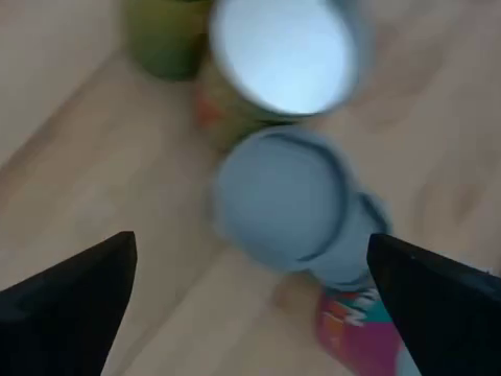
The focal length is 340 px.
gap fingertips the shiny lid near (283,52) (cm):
9
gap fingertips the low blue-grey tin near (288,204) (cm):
6
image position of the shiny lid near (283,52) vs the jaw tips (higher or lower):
higher
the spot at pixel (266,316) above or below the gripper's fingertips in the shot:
below
